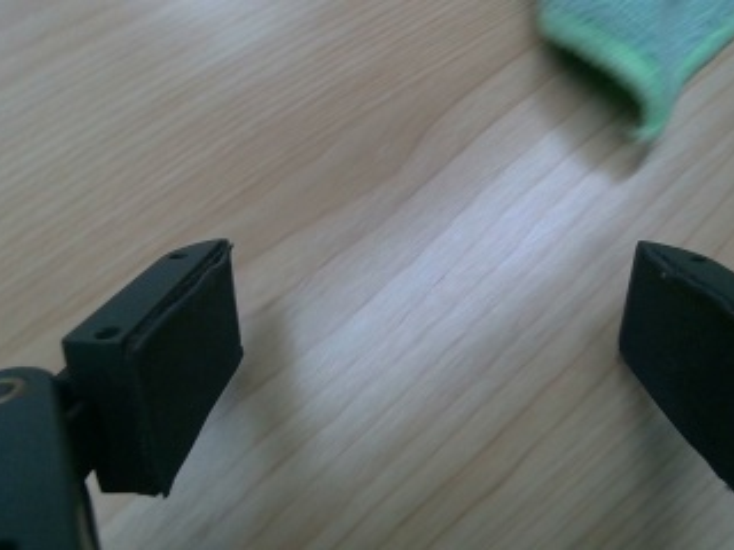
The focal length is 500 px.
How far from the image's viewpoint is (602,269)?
0.109 m

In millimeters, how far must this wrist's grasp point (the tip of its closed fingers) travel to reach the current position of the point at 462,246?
15

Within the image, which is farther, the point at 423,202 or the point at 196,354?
the point at 423,202

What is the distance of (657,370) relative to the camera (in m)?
0.082

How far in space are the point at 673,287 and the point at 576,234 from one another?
3.7 cm

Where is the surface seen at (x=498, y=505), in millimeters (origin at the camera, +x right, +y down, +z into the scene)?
(25, 44, 94)

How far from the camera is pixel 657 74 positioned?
0.390 ft

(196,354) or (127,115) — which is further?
(127,115)

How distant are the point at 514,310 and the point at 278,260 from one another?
0.055 metres

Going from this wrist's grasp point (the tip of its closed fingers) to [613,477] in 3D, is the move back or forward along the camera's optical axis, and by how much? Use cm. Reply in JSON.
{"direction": "back", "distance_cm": 1.9}

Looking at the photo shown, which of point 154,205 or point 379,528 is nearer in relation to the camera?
point 379,528

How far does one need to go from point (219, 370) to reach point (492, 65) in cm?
10.5

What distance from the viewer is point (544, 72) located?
0.130 m

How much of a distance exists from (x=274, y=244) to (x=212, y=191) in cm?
2.3

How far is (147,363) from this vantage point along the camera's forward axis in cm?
6.7

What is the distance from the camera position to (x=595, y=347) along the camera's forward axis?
0.103 metres

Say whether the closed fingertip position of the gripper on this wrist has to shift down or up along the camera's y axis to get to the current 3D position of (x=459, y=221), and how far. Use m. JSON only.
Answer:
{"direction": "up", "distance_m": 0.020}

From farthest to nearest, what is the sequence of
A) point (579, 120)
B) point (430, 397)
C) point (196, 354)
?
point (579, 120)
point (430, 397)
point (196, 354)

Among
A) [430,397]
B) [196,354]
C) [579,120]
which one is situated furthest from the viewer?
[579,120]

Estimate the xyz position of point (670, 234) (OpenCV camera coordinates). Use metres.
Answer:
(0.070, -0.009, 0.110)

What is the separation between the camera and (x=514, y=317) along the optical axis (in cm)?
10.7

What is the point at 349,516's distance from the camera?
0.096 m

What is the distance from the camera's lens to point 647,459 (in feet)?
0.307

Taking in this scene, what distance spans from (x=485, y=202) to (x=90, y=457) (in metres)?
0.092

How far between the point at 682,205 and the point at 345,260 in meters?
0.081

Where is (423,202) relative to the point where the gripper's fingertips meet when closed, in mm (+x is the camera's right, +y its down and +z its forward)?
(-3, -25, 7)

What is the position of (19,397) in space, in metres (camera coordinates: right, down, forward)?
(-0.043, 0.015, 0.064)
